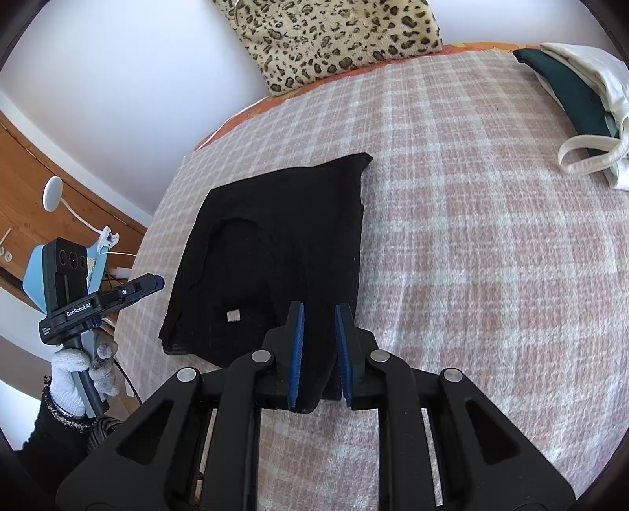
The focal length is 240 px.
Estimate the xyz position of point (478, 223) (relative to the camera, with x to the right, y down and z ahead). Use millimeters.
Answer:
(98, -16, 124)

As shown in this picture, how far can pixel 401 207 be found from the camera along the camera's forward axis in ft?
0.526

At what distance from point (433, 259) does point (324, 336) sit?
7.7 cm

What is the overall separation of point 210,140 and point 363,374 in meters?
0.640

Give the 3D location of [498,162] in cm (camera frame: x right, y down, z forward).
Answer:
(13.1, -6.3, 13.1)

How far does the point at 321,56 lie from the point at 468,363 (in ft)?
1.529

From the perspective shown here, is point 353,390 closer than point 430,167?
Yes

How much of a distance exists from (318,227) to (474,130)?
15.4 centimetres

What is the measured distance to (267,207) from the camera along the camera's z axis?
20.3cm

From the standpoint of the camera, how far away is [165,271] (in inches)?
12.16

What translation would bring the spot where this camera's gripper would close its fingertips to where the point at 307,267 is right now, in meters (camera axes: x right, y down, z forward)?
(-0.007, -0.025, 0.030)

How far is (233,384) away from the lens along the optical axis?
0.206ft

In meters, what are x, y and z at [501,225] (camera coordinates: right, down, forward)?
(0.110, -0.015, 0.115)

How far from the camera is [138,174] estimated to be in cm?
102.0

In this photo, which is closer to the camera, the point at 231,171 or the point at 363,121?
the point at 363,121

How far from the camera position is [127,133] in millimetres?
737

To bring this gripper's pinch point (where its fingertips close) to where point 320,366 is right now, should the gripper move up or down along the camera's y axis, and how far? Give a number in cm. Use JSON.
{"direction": "down", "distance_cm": 2.9}

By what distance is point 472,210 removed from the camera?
130 millimetres

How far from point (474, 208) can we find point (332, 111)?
8.93 inches

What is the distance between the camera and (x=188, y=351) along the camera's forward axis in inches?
7.64

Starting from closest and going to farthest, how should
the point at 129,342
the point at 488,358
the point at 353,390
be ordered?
the point at 353,390, the point at 488,358, the point at 129,342

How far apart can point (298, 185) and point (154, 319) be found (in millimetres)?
261

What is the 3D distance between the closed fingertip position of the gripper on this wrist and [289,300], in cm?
3.4

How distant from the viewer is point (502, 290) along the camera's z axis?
0.329 ft

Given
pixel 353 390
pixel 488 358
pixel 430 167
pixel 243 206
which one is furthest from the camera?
pixel 243 206

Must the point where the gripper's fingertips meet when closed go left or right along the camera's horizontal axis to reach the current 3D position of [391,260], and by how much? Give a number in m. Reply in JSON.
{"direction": "right", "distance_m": 0.045}

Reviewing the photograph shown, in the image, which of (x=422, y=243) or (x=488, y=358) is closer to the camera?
(x=488, y=358)
